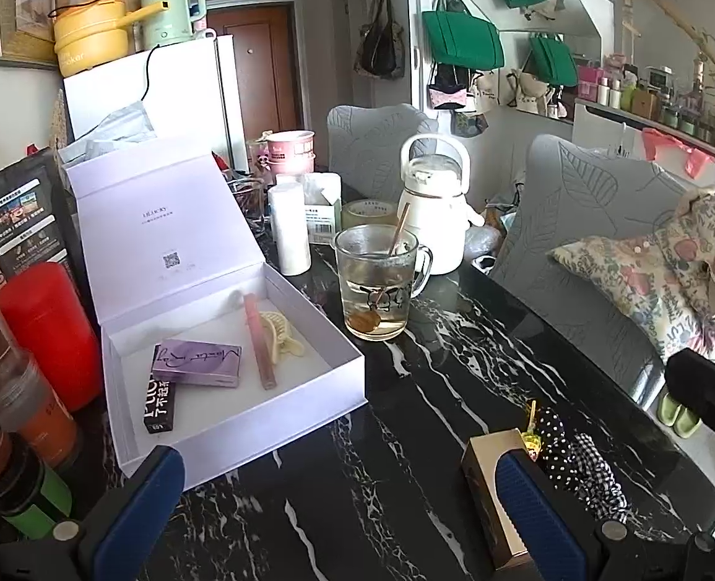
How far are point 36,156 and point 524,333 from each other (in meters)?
0.645

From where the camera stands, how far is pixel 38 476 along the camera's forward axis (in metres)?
0.194

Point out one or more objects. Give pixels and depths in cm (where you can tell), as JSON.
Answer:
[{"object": "pink stick", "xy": [259, 341], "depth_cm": 38.6}, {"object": "black carton", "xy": [160, 403], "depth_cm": 31.5}, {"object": "purple case", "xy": [197, 364], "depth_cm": 35.1}, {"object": "glass mug", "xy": [379, 292]}, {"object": "white gift box", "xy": [338, 361]}]

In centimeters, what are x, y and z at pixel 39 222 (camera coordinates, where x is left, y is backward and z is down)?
(38.3, -34.0, -10.0)

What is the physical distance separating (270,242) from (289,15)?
3.794 m

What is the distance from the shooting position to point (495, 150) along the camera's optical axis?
2222 millimetres

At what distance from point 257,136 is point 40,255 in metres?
3.766

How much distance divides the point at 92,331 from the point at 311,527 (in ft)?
1.038

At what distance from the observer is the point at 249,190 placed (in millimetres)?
666

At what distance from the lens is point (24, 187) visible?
1.041 ft

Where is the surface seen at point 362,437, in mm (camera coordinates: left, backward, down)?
(-5, -312, 127)

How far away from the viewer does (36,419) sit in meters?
0.232

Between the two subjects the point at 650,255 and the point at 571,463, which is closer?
the point at 571,463

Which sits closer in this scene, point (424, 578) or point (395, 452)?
point (424, 578)

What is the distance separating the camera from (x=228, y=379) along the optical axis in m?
0.349

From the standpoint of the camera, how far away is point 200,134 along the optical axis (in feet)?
1.667

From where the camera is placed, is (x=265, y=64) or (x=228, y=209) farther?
(x=265, y=64)

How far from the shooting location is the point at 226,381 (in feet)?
1.150
